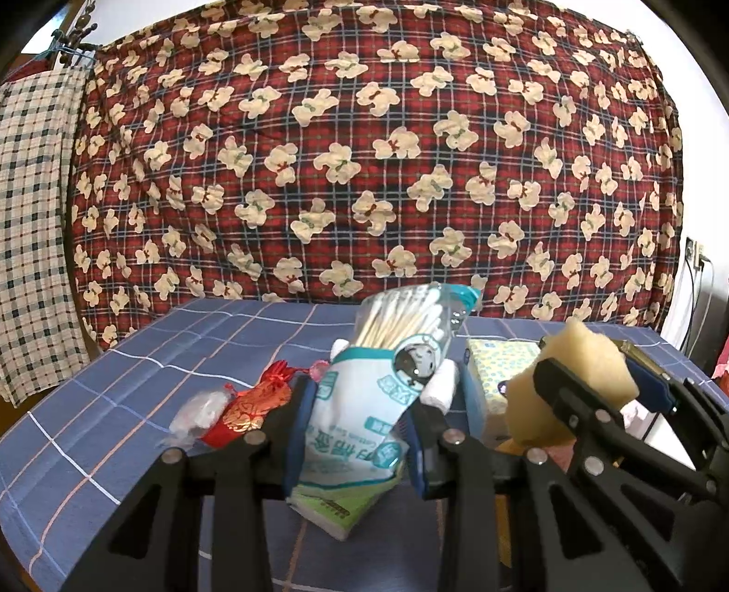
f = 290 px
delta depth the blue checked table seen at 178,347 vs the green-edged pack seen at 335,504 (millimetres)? 200 mm.
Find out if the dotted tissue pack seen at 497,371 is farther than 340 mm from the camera Nope.
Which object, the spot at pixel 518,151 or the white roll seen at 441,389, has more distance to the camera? The spot at pixel 518,151.
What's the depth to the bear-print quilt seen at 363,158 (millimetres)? 421 mm.
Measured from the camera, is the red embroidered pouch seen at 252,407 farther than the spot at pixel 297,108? Nope.
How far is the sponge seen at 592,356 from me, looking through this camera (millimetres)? 95 mm.
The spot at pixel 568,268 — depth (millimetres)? 479 mm.
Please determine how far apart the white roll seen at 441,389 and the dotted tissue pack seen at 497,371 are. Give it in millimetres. 55 mm.
